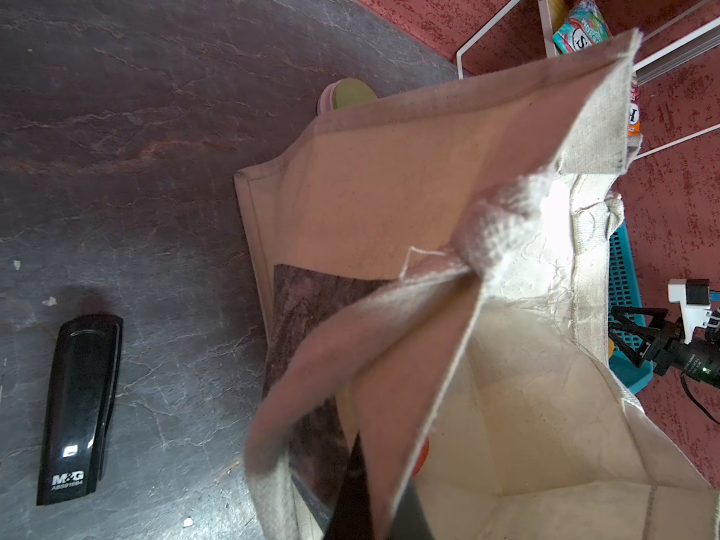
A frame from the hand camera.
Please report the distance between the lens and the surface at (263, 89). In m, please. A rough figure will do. Close to 0.34 m.
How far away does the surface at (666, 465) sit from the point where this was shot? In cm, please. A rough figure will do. Maybe 19 cm.
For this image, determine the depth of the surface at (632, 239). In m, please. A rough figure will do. 0.65 m from the camera.
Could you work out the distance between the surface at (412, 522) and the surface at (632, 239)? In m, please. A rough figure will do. Looks like 0.85 m.
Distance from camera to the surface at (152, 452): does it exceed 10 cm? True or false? true
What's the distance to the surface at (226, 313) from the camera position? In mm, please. Estimated at 281 mm.
